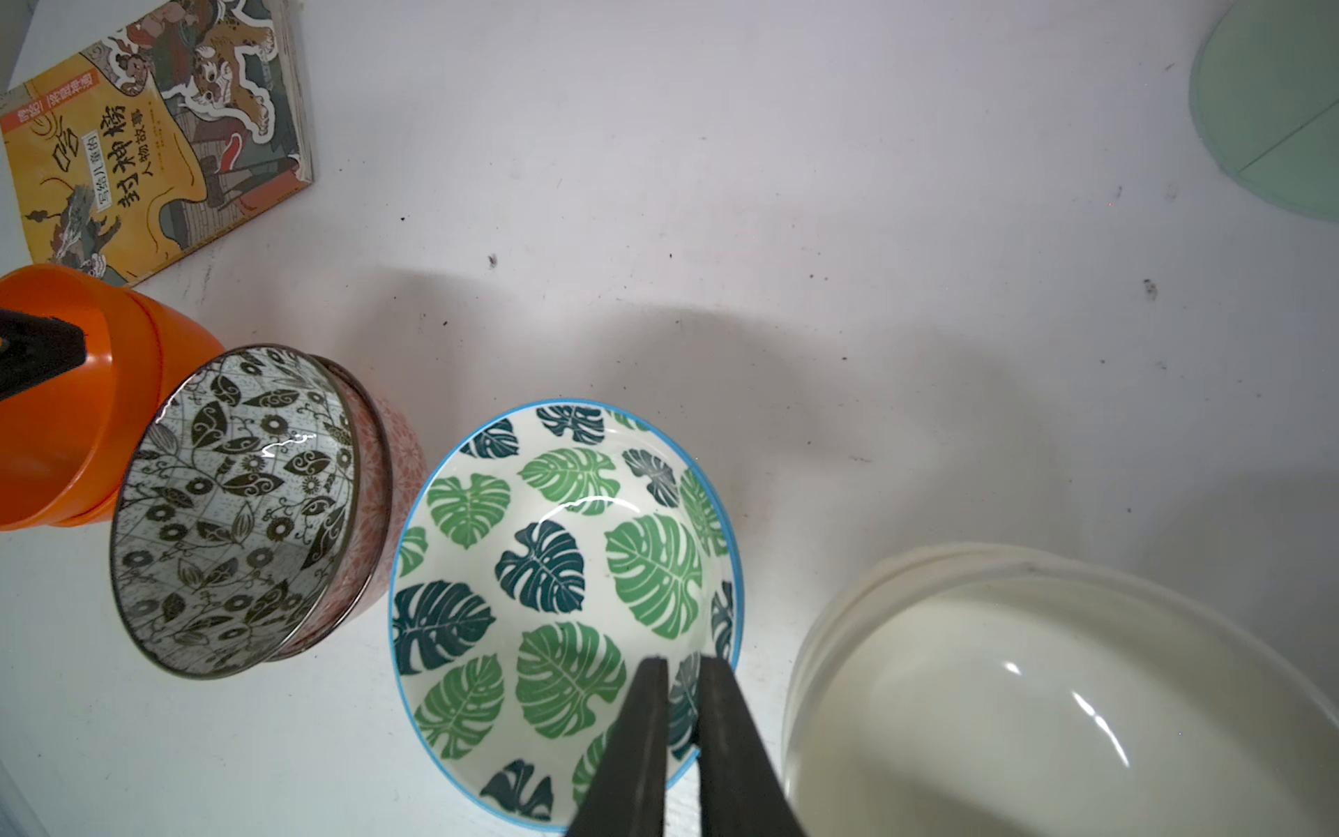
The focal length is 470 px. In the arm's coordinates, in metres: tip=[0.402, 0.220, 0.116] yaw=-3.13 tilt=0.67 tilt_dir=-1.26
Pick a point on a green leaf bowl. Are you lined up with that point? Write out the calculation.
Green leaf bowl: at (569, 559)
Going straight down, the gripper lands at: (712, 624)
Offset right in the image ≈ -0.067 m
Offset up in the image ≈ 0.012 m
Image right, in the arm's axes = (cos(yaw), sin(yaw)) = (cos(-3.13), sin(-3.13)) = (-1.000, -0.012)
Image up, in the arm's axes = (-sin(yaw), cos(yaw)) = (0.012, -1.000)
Move = offset right × image right + offset up × image up = -0.067 × (-1.000, -0.012) + 0.012 × (0.012, -1.000) = (0.067, -0.011) m
Goal = tip + move = (0.402, 0.220) + (0.067, -0.011) = (0.469, 0.209) m
Length of the move = √(0.067² + (-0.011)²) = 0.068 m
Lined up (within 0.02 m)? 0.068 ≥ 0.02, so no
